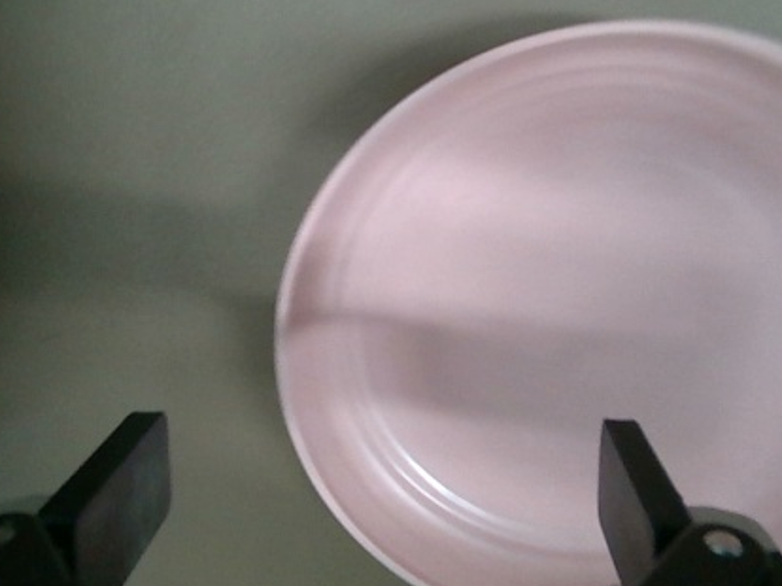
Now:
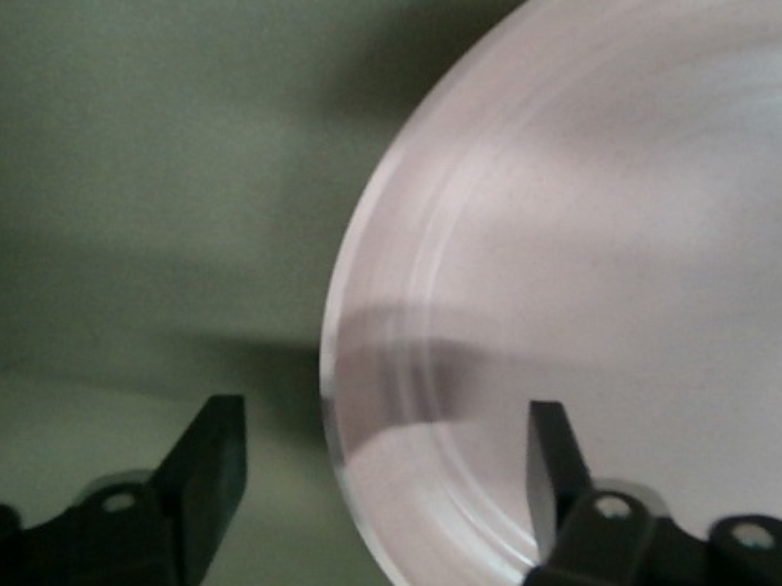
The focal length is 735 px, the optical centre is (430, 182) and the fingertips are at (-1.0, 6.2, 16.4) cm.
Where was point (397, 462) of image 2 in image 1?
[326, 396]
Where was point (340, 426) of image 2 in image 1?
[287, 372]
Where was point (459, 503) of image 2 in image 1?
[367, 430]
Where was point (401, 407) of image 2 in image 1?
[333, 349]
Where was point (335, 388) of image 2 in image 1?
[286, 340]
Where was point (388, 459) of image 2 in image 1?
[320, 394]
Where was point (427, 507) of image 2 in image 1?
[345, 434]
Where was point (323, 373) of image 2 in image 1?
[278, 327]
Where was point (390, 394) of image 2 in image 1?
[327, 341]
